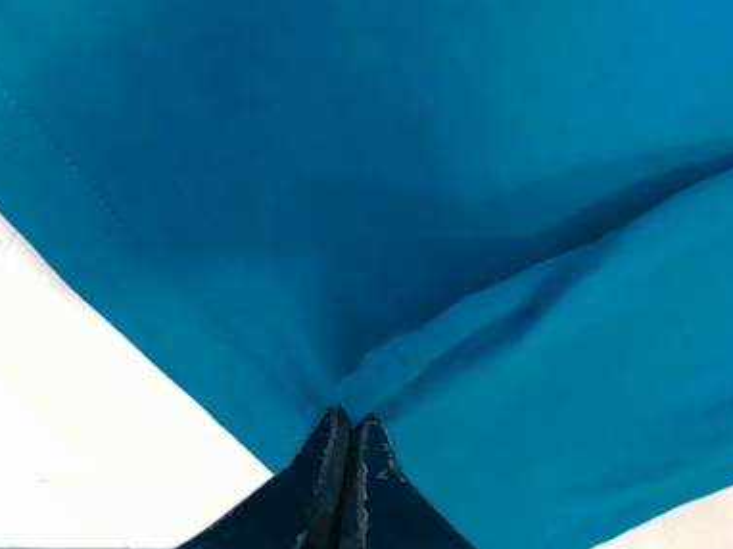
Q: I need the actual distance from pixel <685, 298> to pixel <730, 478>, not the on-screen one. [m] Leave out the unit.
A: 0.08
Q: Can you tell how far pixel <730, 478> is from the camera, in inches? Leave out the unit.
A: 10
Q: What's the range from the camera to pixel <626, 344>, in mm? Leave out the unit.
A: 211
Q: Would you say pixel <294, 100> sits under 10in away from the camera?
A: Yes
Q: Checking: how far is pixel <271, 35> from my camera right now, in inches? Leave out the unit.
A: 7
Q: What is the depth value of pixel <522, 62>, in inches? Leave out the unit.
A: 7
